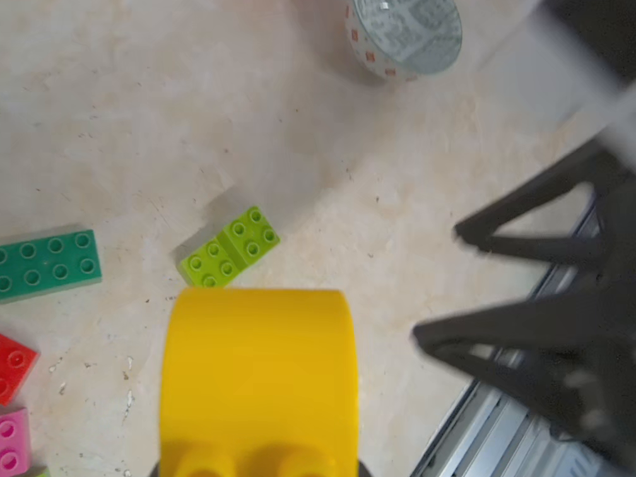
What's the camera depth reading for the surface at [361, 313]? Roughly is fine. Approximately 0.36 m
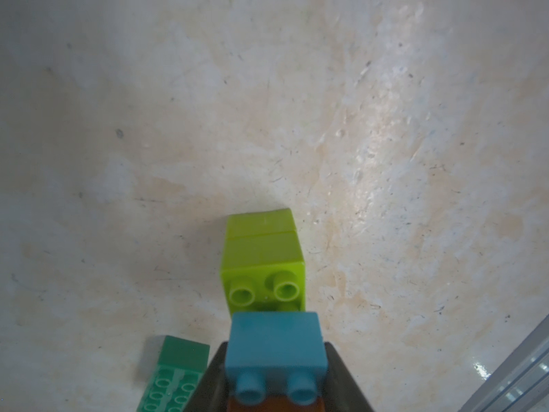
What's the camera depth reading for the surface at [504, 114]? Roughly is fine. Approximately 0.10 m
